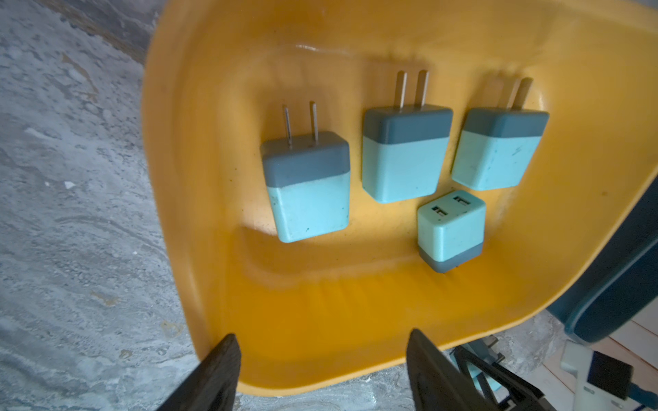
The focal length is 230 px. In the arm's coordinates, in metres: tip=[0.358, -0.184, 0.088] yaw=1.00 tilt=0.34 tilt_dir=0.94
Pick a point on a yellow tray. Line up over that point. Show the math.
Yellow tray: pixel (323, 303)
Going straight down, the gripper lands at: (289, 243)
Gap right in the image ≈ 0.016 m
Gap up in the image ≈ -0.035 m
Image right, in the arm's axes = (cos(yaw), sin(yaw)) = (cos(1.00), sin(1.00)) = (0.540, 0.841)
Image up, in the arm's axes = (-sin(yaw), cos(yaw)) = (-0.841, 0.540)
Move = gap right * image right + gap up * image up = 0.016 * (0.540, 0.841) + (-0.035) * (-0.841, 0.540) = (0.038, -0.005) m
New position = tip + move = (0.358, -0.184) + (0.038, -0.005) = (0.396, -0.189) m
Length of the move = sqrt(0.038^2 + (-0.005)^2) = 0.038 m
Lined up to begin with (within 0.02 m)? 0.038 >= 0.02, so no
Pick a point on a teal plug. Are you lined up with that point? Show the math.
Teal plug: pixel (451, 219)
Going straight down, the gripper lands at: (289, 243)
Gap right in the image ≈ 0.107 m
Gap up in the image ≈ 0.011 m
Image right, in the arm's axes = (cos(yaw), sin(yaw)) = (cos(1.00), sin(1.00)) = (0.540, 0.841)
Image up, in the arm's axes = (-sin(yaw), cos(yaw)) = (-0.841, 0.540)
Move = gap right * image right + gap up * image up = 0.107 * (0.540, 0.841) + 0.011 * (-0.841, 0.540) = (0.049, 0.096) m
New position = tip + move = (0.358, -0.184) + (0.049, 0.096) = (0.407, -0.088) m
Length of the move = sqrt(0.049^2 + 0.096^2) = 0.108 m
Lined up (within 0.02 m)? 0.108 >= 0.02, so no
